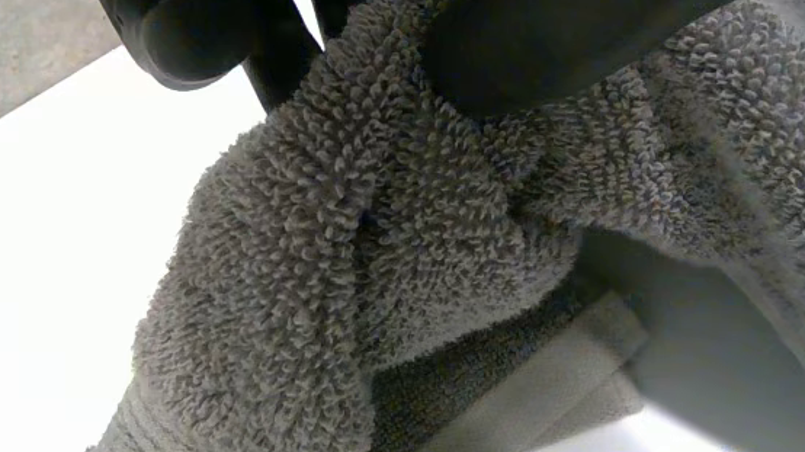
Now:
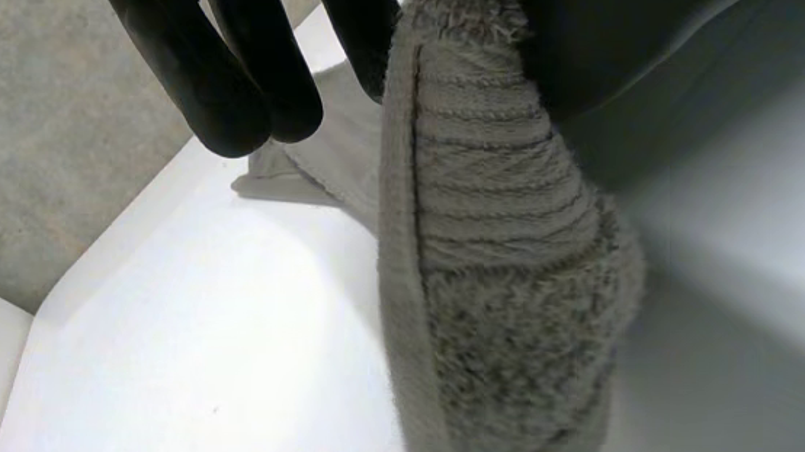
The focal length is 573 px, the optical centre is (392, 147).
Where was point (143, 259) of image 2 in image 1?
out of view
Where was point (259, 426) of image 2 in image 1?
out of view
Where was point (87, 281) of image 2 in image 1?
out of view
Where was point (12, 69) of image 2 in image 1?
out of view
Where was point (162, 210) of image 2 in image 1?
out of view
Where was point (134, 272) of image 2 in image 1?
out of view
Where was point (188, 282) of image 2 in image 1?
out of view
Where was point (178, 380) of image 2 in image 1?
out of view
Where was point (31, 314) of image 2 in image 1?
out of view
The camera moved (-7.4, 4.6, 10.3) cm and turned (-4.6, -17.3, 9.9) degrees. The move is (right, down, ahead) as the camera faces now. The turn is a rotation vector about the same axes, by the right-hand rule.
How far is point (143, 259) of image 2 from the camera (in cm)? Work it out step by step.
In image 1: out of view, so can't triangulate
Depth by eye: about 51.5 cm
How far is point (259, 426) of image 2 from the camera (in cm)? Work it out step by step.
In image 1: out of view, so can't triangulate
Depth by eye: about 24.4 cm
